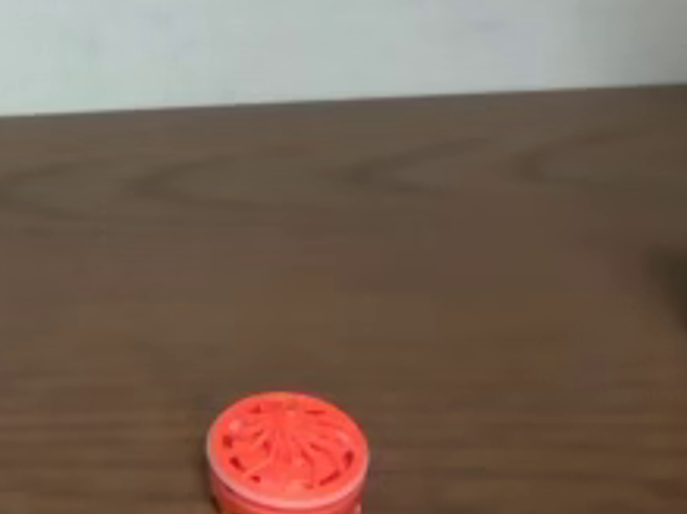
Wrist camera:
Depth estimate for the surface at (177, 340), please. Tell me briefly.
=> Estimated at 41.6 cm.
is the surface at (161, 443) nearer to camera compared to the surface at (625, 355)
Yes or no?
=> yes
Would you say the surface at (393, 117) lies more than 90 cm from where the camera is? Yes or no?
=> no
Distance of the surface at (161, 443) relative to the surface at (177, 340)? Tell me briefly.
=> Somewhere around 6.3 cm.
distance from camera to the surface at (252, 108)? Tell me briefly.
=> About 62.4 cm from the camera.
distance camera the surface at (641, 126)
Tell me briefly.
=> About 63.5 cm.
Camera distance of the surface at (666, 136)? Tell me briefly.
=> Looks like 62.8 cm.
